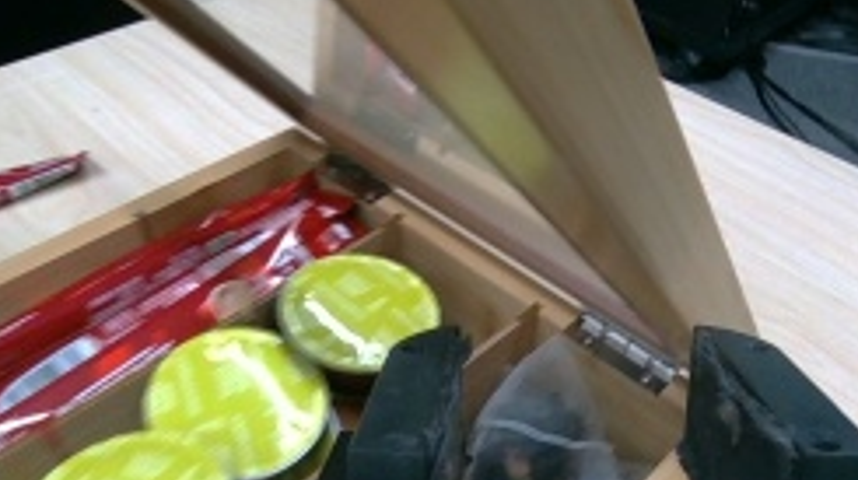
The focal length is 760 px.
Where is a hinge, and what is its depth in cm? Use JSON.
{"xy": [639, 362], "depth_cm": 24.9}
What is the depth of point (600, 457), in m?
0.235
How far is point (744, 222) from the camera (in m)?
0.424
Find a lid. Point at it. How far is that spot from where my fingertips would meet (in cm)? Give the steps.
Where the fingertips would meet: pixel (569, 394), depth ≈ 11.2 cm
Lid: pixel (236, 394), depth ≈ 23.5 cm
Forward = object depth - fingertip depth = 23.5 - 11.2 = 12.3 cm
Right of the fingertips ≈ -9.3 cm
Down from the fingertips ≈ 0.9 cm
Straight-line distance = √(forward² + right² + down²) = √(12.3² + (-9.3)² + 0.9²) = 15.4 cm
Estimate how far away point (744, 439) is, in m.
0.083
